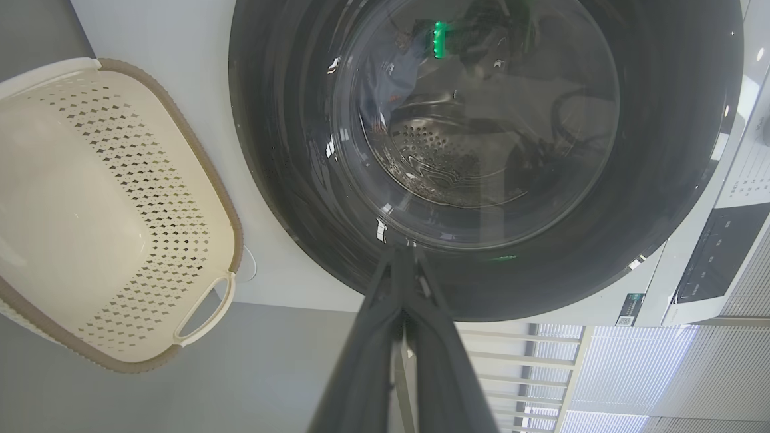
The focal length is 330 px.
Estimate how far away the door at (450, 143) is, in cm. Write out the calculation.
True size ≈ 44.1 cm
Endpoints: (241, 143), (713, 143)
Size in pixels = 713 − 241 = 472 px
Depth = focal length × true size / size in pixels = 330 × 44.1 / 472 = 30.8 cm
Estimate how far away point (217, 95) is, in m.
0.361
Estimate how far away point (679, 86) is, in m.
0.259
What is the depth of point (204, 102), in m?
0.368
